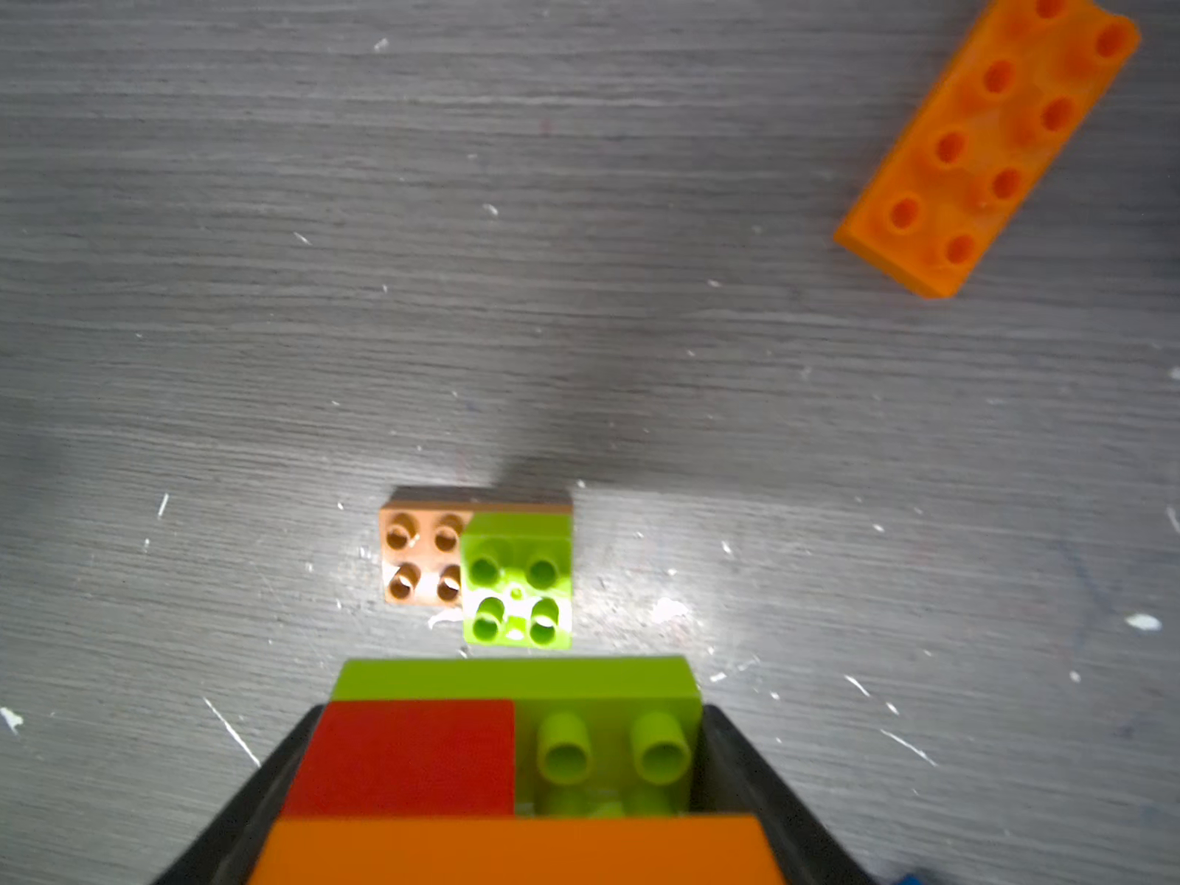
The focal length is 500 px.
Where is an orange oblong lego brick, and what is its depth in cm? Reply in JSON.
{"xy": [1029, 75], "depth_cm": 11.6}
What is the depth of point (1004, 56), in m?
0.11
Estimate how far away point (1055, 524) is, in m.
0.14
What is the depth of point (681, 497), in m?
0.16
